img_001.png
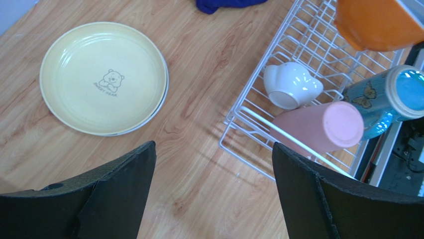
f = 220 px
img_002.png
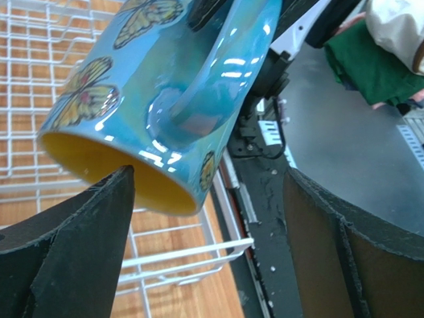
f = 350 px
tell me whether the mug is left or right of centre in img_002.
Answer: Left.
